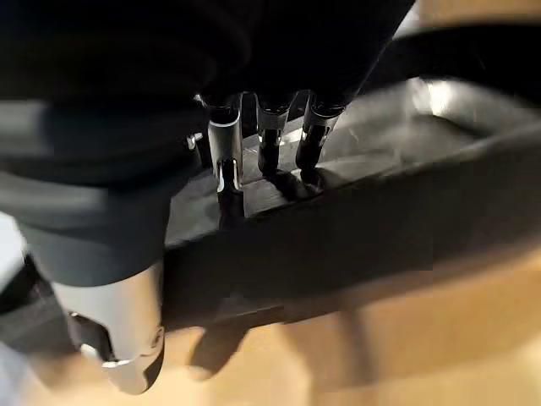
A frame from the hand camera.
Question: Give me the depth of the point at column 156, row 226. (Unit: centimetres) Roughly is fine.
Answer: 6 centimetres

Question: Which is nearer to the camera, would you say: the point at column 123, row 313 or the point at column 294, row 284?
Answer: The point at column 123, row 313

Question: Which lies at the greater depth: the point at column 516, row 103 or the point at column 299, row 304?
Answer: The point at column 516, row 103

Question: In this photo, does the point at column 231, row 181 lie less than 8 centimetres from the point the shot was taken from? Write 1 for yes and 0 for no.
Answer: 0

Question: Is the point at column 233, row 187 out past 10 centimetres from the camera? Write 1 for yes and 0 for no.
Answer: 1

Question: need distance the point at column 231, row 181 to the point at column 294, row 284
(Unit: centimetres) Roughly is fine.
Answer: 7 centimetres

